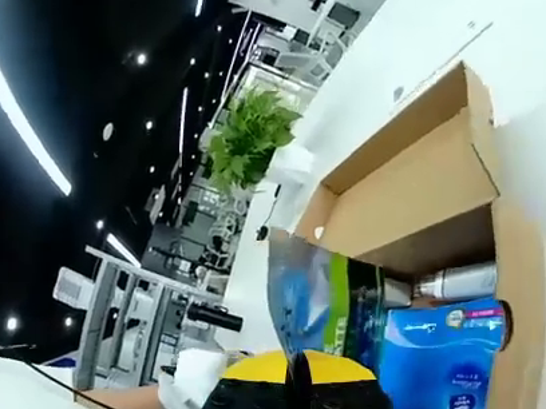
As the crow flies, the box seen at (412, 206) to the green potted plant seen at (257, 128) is 637 mm.
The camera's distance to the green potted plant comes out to 778 mm.
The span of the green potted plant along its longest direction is 332 mm.
